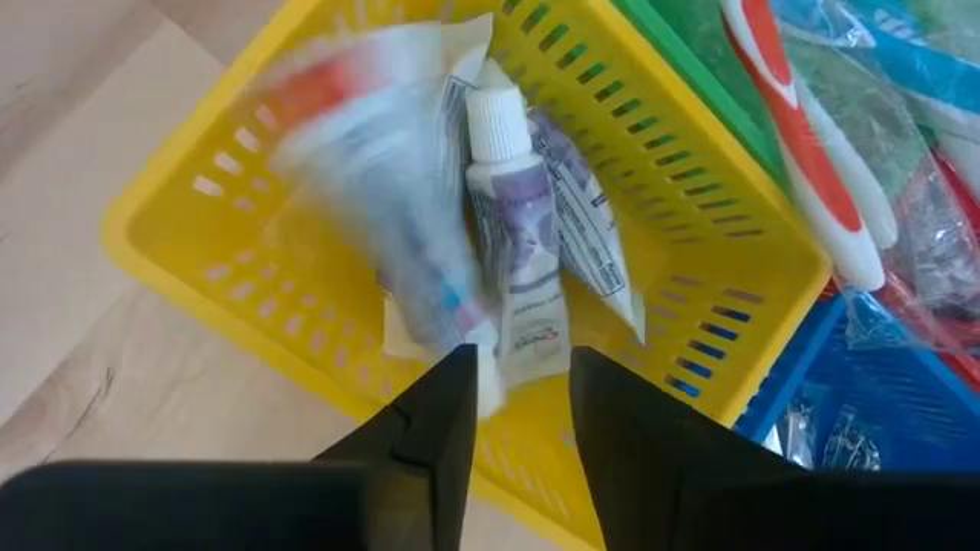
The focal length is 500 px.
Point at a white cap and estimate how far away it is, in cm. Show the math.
Pixel: (495, 104)
Edge pixels: (493, 89), (503, 159)
Span in the image = √((503 − 493)² + (159 − 89)²) = 71 px
True span ≈ 1.8 cm
Depth = focal length × true span ÷ span in the image = 500 × 1.8 ÷ 71 = 12.7 cm
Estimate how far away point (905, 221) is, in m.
0.135
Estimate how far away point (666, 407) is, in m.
0.075
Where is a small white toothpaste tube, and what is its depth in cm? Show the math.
Pixel: (509, 181)
Edge pixels: (481, 240), (555, 227)
Span in the image = √((555 − 481)² + (240 − 227)²) = 75 px
True span ≈ 2.2 cm
Depth = focal length × true span ÷ span in the image = 500 × 2.2 ÷ 75 = 14.7 cm
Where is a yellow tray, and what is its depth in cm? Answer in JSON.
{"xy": [729, 268], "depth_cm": 16.9}
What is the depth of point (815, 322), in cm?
14.8
